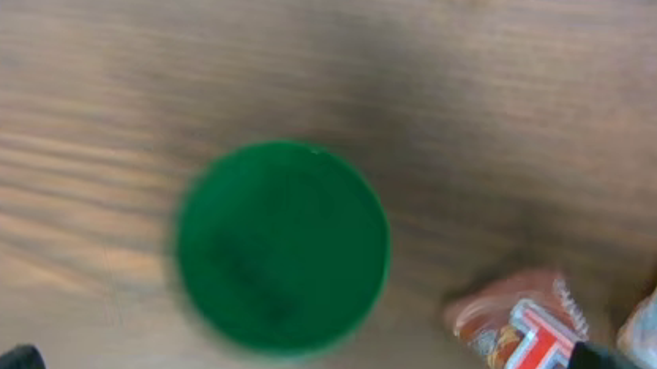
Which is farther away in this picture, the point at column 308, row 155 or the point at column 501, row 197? point at column 501, row 197
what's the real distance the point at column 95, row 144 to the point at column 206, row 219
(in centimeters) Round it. 12
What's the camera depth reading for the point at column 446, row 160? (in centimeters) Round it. 25
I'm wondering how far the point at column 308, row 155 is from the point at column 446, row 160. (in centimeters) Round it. 12
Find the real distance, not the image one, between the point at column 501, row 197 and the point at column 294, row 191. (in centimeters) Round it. 14
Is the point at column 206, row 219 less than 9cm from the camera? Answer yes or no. No.
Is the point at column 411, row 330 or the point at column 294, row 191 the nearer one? point at column 294, row 191
